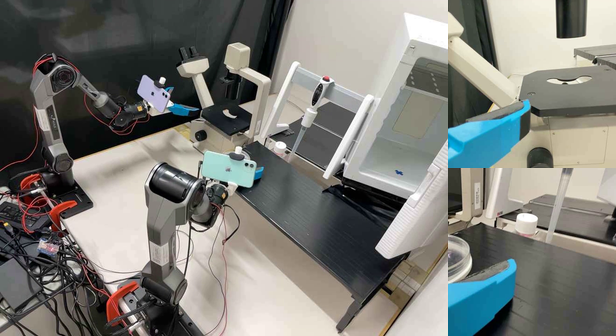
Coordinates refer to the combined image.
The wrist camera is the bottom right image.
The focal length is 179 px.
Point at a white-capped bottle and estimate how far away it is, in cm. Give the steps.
Location: (526, 224)
Edges: (515, 222), (536, 226)
Apparent size = √((536 - 515)² + (226 - 222)²) = 21 px
Real size ≈ 3.8 cm
Distance = focal length · real size / apparent size = 179 · 3.8 / 21 = 32.4 cm
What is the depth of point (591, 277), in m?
0.222
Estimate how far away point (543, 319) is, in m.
0.154
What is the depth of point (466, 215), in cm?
36.1
